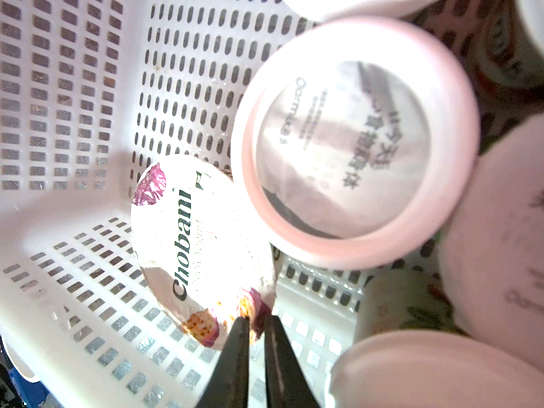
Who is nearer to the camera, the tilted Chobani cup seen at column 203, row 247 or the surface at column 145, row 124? The tilted Chobani cup seen at column 203, row 247
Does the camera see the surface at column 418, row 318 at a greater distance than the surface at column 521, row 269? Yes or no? Yes
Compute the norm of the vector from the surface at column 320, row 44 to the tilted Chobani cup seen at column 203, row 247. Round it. 9 cm
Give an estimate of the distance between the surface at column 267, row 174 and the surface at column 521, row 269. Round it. 8 cm
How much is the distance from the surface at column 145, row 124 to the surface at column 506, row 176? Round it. 22 cm
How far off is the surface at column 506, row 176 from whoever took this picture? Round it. 7 cm
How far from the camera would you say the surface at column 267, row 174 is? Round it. 8 cm
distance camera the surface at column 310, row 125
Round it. 8 cm
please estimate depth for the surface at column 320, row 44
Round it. 7 cm
